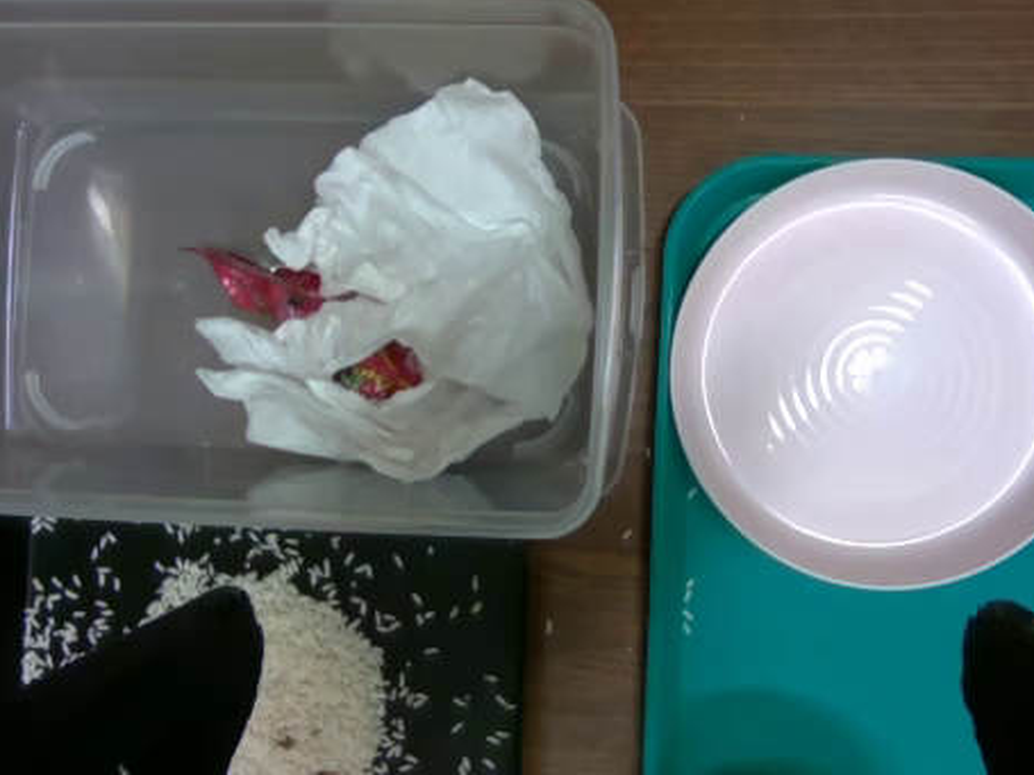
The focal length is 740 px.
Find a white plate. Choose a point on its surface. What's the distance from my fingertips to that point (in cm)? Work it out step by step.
Where the fingertips would meet: at (608, 630), depth: about 9.5 cm
White plate: at (889, 367), depth: about 33.2 cm
Forward = object depth - fingertip depth = 33.2 - 9.5 = 23.7 cm
Right of the fingertips: about 12.4 cm
Down from the fingertips: about -3.5 cm
Distance = sqrt(forward^2 + right^2 + down^2) = sqrt(23.7^2 + 12.4^2 + (-3.5)^2) = 27.0 cm
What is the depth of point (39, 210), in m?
0.36
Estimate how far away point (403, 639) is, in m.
0.35
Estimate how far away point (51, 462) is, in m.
0.34
